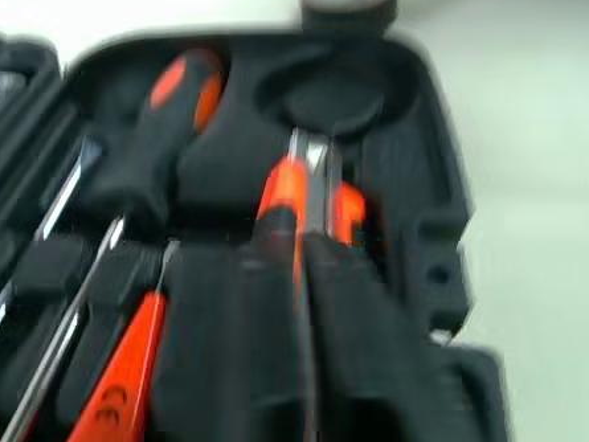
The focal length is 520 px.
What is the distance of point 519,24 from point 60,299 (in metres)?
0.242

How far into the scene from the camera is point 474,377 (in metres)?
0.106

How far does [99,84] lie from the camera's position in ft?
0.668

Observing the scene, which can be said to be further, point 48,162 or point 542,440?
point 48,162

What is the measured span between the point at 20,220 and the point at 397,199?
114 mm

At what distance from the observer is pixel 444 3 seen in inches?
11.04

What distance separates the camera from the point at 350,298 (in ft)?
0.239

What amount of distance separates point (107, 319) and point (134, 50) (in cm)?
12.8

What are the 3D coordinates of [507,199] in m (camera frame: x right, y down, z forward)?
(0.070, -0.007, 0.177)

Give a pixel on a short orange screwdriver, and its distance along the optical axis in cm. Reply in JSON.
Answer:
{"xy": [98, 425], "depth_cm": 10.4}

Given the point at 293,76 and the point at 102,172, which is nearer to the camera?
the point at 102,172

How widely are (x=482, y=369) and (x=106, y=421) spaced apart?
0.252 feet

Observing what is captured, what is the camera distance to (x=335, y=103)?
193 millimetres

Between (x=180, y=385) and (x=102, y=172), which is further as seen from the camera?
(x=102, y=172)

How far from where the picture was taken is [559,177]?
0.183 m

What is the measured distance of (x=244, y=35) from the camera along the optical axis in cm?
21.0

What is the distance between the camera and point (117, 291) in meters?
0.131

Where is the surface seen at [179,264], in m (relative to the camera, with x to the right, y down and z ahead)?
(-0.029, 0.011, 0.131)
